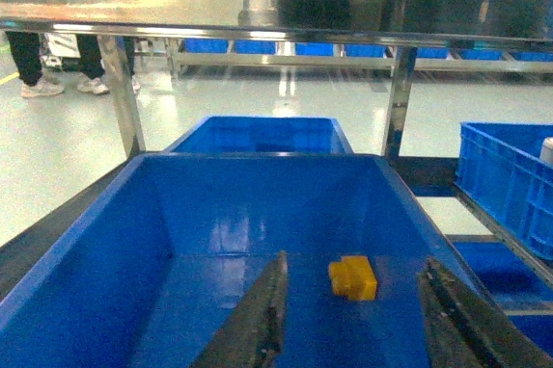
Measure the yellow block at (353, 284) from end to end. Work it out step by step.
Physical size ≈ 6.7 cm
Opposite edges: (353, 255), (353, 300)
Apparent size = 300 - 255 = 45 px
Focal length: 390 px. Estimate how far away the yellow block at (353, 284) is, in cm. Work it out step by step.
Depth = focal length · physical size / apparent size = 390 · 6.7 / 45 = 58.1 cm
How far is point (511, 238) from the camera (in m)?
0.797
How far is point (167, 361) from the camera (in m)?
0.437
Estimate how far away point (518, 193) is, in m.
0.751
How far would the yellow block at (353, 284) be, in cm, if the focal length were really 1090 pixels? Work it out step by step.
Depth = focal length · physical size / apparent size = 1090 · 6.7 / 45 = 162.3 cm
